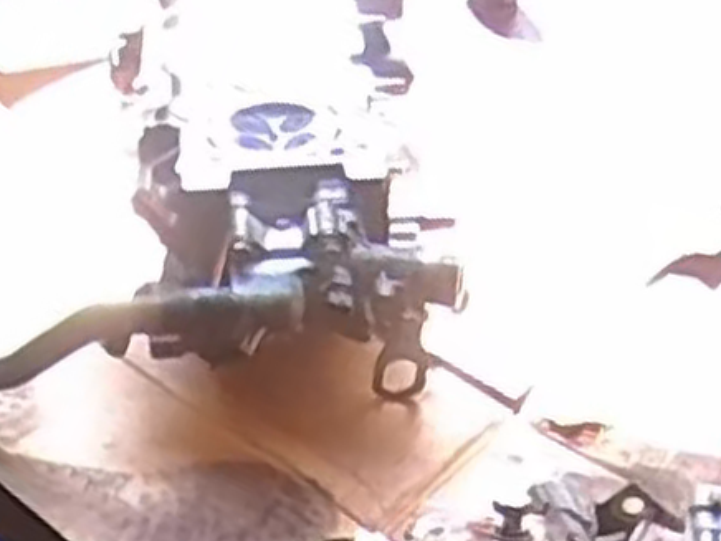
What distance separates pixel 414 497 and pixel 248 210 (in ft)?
0.761

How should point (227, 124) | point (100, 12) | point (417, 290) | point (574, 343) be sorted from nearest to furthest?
point (417, 290) → point (227, 124) → point (100, 12) → point (574, 343)

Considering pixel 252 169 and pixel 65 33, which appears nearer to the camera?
pixel 252 169

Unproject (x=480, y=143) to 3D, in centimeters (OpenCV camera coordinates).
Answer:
(17.7, -18.8, 182.6)

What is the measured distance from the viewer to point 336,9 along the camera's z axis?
100.1 centimetres

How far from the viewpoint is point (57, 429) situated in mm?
856

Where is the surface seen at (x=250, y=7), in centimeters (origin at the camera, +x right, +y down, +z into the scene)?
(-8.5, -20.2, 94.5)

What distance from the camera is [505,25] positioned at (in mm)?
1524

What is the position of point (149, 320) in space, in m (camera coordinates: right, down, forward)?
(-0.135, 0.032, 0.788)

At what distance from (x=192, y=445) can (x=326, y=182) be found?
0.689ft

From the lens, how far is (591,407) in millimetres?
2428

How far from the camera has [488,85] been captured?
1.704 m

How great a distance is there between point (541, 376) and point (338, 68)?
1.392 m

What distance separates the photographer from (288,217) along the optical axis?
2.701 feet

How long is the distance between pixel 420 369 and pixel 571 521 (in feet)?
1.419

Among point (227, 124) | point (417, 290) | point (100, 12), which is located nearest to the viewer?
point (417, 290)

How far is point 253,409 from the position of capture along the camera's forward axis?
3.011 feet

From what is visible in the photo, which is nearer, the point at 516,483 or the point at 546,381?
the point at 516,483

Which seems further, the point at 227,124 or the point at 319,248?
the point at 227,124

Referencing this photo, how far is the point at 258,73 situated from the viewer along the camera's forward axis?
2.967 feet

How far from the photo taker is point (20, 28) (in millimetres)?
1291

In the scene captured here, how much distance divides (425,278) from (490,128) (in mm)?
1053

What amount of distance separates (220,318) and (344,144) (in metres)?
0.154
